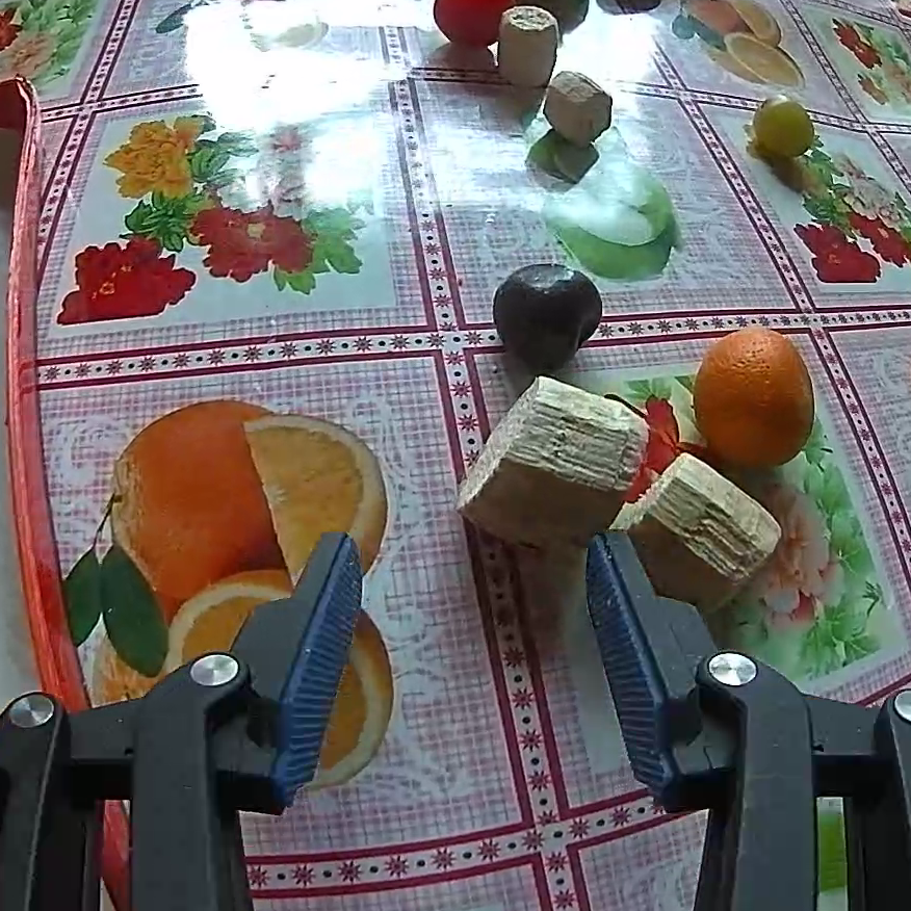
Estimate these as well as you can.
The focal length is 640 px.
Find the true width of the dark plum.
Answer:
1.1 inches.
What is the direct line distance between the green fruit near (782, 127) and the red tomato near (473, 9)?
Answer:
5.3 inches.
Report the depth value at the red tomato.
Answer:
8.7 inches.
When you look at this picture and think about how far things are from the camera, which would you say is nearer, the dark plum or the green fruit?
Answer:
The dark plum.
